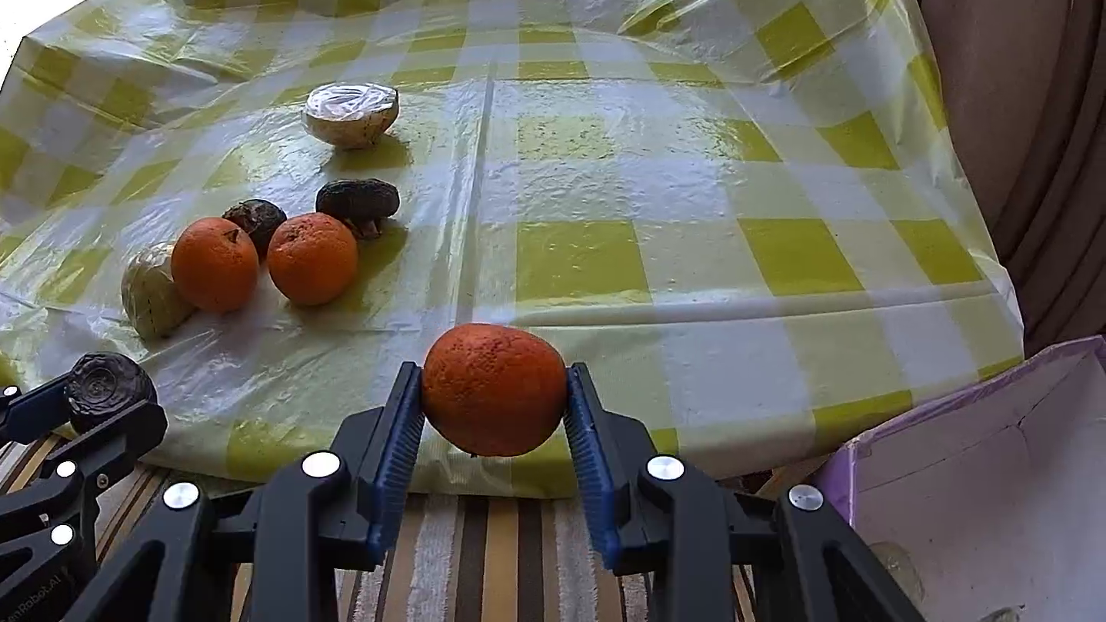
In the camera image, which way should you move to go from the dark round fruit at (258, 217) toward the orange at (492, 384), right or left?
Right.
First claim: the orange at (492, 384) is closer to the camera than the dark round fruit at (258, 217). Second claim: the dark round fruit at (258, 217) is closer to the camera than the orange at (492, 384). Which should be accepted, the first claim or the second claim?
The first claim.
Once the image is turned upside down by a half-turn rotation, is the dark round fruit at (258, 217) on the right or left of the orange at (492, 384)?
Right.
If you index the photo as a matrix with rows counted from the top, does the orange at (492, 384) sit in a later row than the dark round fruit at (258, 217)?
Yes.
